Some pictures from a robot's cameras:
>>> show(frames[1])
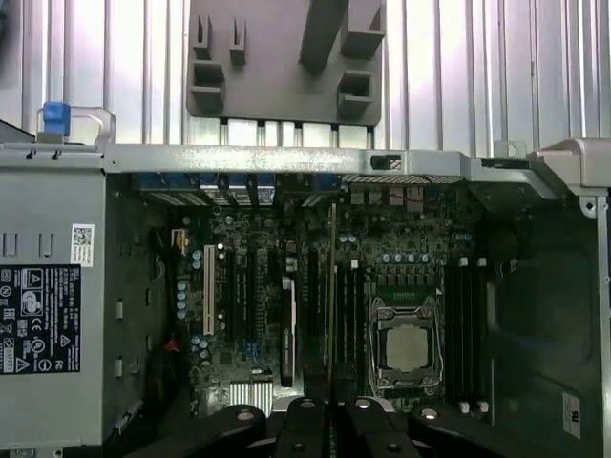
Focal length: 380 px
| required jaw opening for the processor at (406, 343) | 4 cm |
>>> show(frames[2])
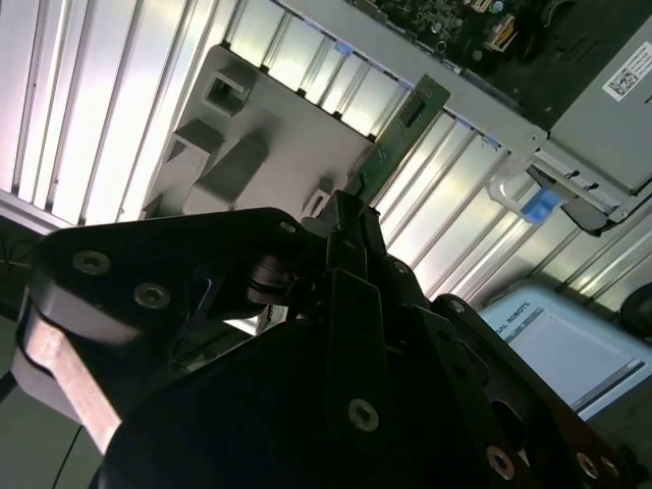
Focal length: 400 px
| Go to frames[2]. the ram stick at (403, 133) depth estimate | 16 cm |
